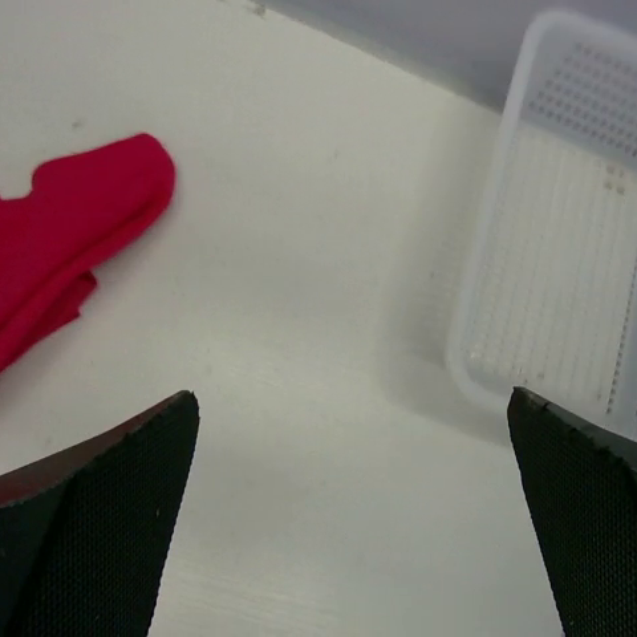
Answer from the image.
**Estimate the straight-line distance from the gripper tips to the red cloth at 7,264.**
around 0.339 m

